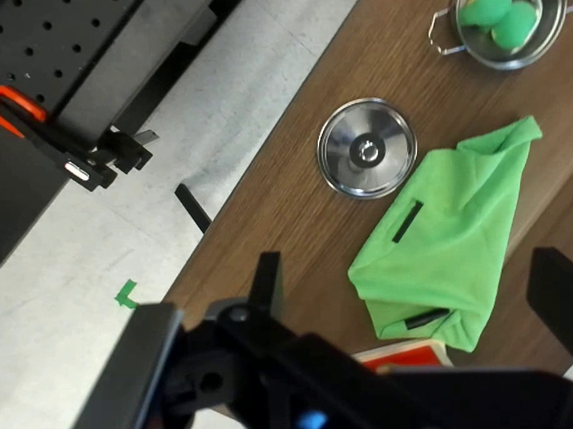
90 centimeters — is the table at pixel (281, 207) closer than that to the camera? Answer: yes
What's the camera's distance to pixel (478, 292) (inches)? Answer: 18.4 inches
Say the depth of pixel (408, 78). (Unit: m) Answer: 0.414 meters
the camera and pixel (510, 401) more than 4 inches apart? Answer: no
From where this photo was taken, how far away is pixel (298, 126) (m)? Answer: 0.436 meters
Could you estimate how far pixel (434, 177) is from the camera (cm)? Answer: 44.8 centimeters
